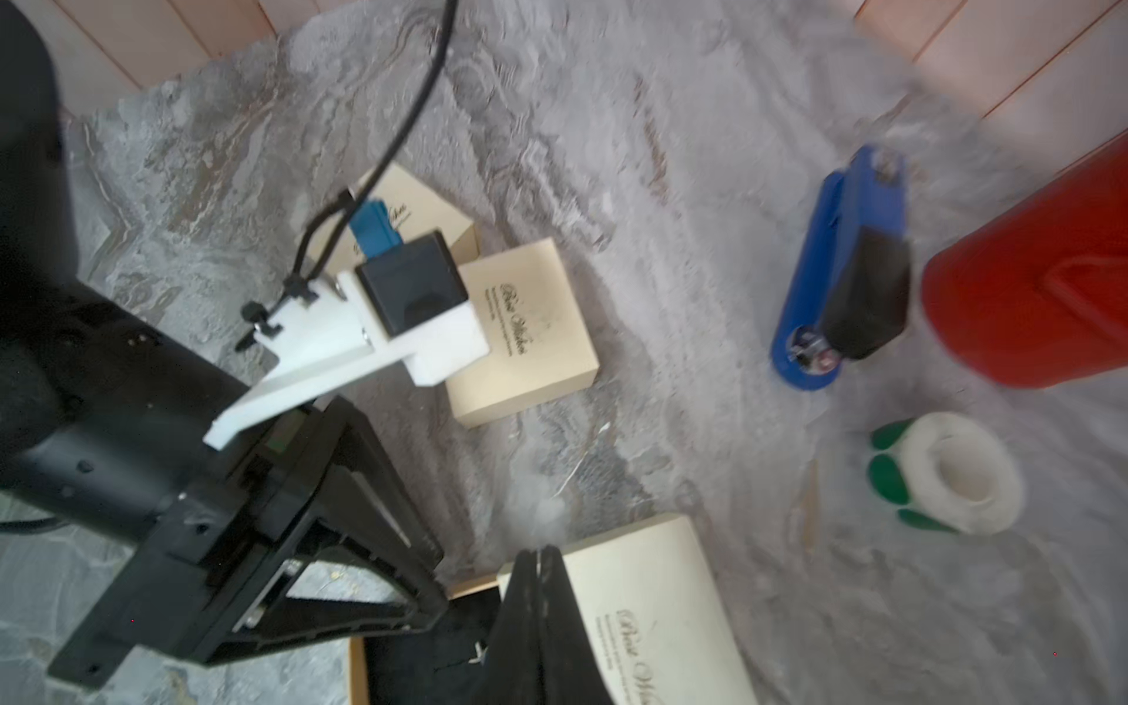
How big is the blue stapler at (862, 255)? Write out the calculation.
True size ≈ 15.2 cm
Edges: (821, 388), (895, 154)
Size in the image = √((895 - 821)² + (388 - 154)²) = 245 px
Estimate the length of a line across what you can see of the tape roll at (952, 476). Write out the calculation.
True size ≈ 5.5 cm
Edges: (942, 528), (953, 412)
Size in the image = √((953 - 942)² + (528 - 412)²) = 117 px
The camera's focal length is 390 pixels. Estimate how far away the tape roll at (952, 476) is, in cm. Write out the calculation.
Depth = focal length · true size / size in the image = 390 · 5.5 / 117 = 18.3 cm
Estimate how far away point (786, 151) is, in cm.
30.1
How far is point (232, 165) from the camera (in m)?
0.309
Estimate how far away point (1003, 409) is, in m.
0.230
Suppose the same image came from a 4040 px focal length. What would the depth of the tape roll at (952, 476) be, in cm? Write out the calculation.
Depth = focal length · true size / size in the image = 4040 · 5.5 / 117 = 189.9 cm
